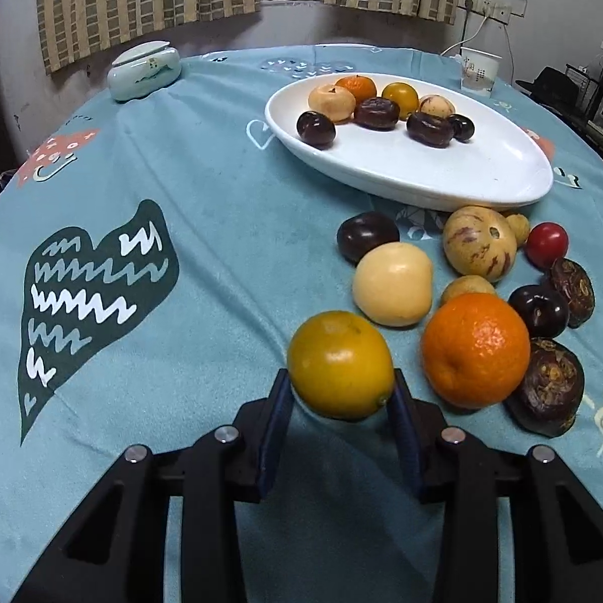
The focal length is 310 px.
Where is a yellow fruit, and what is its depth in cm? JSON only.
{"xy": [341, 365], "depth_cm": 9.6}
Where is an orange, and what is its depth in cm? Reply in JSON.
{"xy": [476, 349], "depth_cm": 9.9}
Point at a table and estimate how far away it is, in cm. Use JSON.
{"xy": [217, 260], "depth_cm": 15.8}
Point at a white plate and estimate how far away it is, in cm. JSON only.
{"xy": [464, 167], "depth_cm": 23.2}
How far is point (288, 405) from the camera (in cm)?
10.4
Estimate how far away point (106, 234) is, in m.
0.166
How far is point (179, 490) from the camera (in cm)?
6.2
